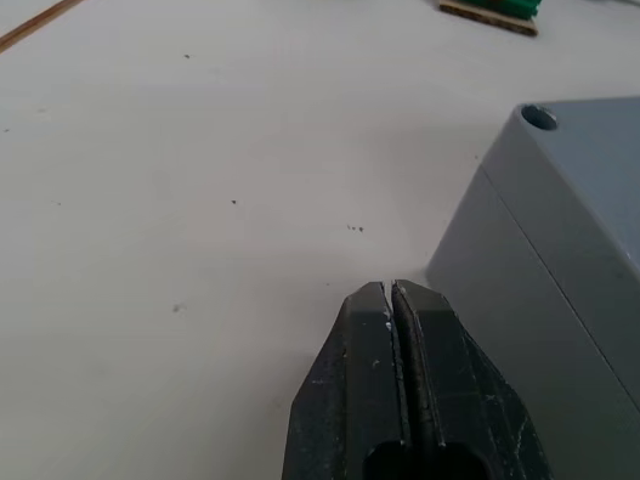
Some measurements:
### The spot at (347, 280) or the spot at (638, 467), which one's closer?
The spot at (638, 467).

### The spot at (429, 363) or the spot at (589, 0), which one's closer?
The spot at (429, 363).

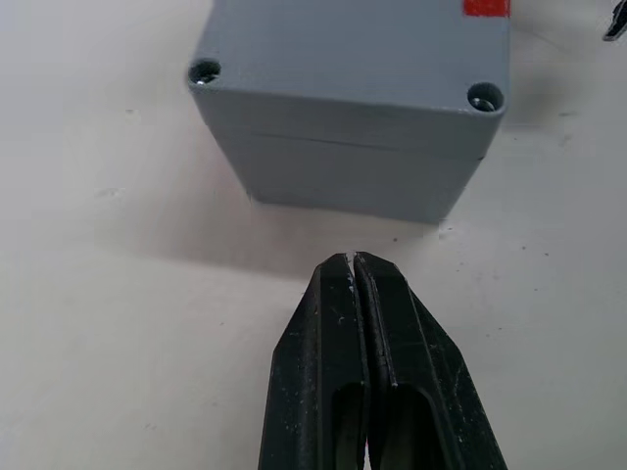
### The spot at (176, 244) or the spot at (408, 37), which one's closer?
The spot at (408, 37).

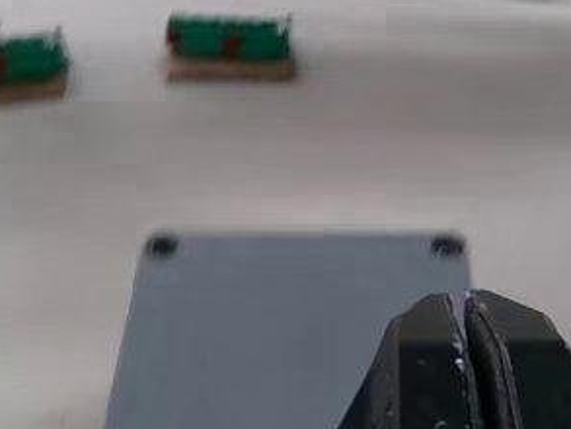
### The spot at (460, 314) or the spot at (513, 371), which one's closer?
The spot at (513, 371).

